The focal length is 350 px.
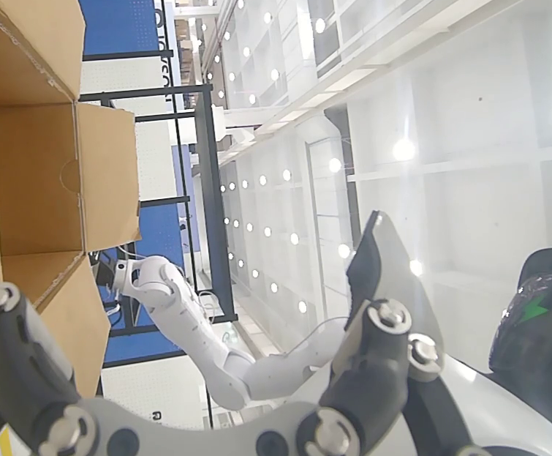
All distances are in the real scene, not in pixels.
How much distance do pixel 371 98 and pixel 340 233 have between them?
2.036m

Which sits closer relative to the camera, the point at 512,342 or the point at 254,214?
the point at 512,342

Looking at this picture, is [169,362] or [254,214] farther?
[254,214]

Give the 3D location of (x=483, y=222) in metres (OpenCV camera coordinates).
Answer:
(2.301, -0.069, 4.408)

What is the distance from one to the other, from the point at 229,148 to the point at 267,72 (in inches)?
57.79

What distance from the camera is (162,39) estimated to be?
9.962ft

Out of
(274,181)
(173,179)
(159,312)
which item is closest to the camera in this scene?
(159,312)

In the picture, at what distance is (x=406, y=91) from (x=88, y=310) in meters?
5.104

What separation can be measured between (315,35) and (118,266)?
17.818 feet

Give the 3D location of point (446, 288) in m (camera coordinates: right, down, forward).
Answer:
(2.014, 0.716, 4.712)

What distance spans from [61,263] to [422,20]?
4.804m

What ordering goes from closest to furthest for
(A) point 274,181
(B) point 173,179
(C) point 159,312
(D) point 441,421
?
(D) point 441,421 → (C) point 159,312 → (B) point 173,179 → (A) point 274,181

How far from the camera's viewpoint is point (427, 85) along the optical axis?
460.5 cm

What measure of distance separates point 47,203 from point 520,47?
4940 mm

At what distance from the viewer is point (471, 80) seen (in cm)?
430.8

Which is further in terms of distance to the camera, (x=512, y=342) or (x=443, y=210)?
(x=443, y=210)

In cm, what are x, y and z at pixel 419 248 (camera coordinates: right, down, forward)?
(177.9, 24.7, 487.7)

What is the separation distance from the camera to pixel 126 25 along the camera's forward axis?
2.842m

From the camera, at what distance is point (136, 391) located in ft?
10.566

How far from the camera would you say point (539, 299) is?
580mm

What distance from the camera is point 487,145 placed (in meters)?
4.285

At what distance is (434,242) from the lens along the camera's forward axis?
476.9cm

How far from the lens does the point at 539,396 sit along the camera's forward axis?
1.740 ft
